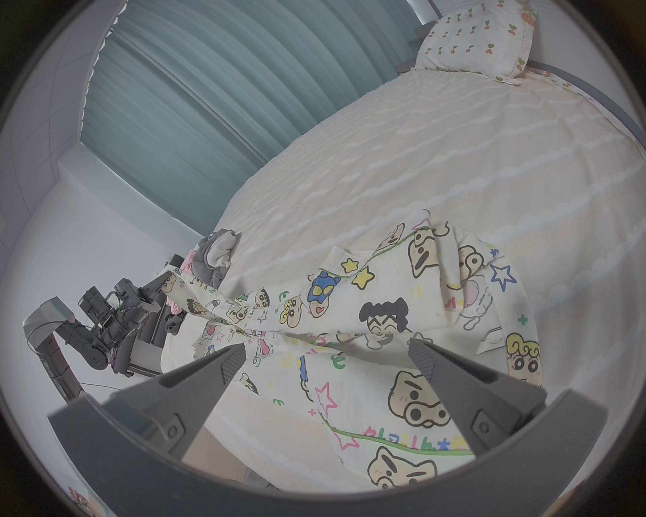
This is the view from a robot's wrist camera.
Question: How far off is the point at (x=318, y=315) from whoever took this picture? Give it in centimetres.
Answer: 18.3 cm.

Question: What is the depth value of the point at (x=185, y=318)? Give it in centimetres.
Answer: 61.1 cm.

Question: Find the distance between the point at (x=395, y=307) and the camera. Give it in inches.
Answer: 5.2 in.

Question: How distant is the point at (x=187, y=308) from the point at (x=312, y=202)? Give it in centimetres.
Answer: 35.5 cm.

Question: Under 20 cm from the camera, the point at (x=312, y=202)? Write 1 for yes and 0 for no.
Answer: 0

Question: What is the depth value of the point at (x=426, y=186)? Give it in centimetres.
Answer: 21.0 cm.

